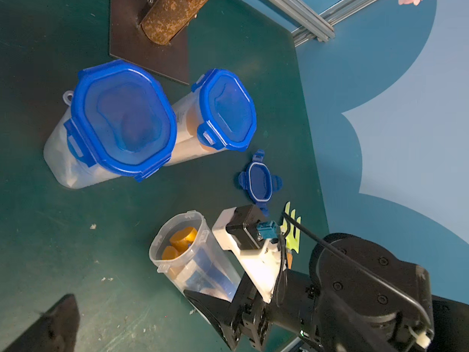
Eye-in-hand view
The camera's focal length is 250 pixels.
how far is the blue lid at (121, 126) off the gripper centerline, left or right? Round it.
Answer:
0.06 m to the left to line up with the blue lid at (121, 126).
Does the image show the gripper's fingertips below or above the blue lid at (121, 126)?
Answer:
In the image, the gripper's fingertips are below the blue lid at (121, 126).
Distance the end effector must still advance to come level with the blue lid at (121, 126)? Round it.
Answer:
Estimated 0.12 m.
